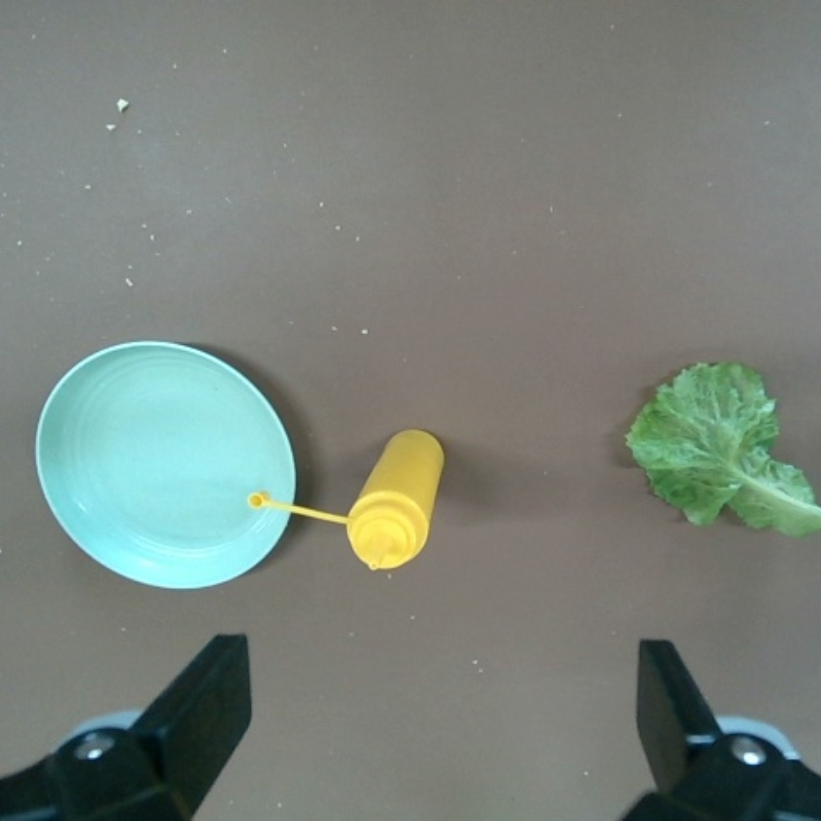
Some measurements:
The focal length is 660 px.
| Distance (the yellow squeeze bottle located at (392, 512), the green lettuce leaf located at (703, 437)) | 9.8 inches |
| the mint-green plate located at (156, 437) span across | 7.8 inches |
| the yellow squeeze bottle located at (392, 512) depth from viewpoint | 14.6 inches |
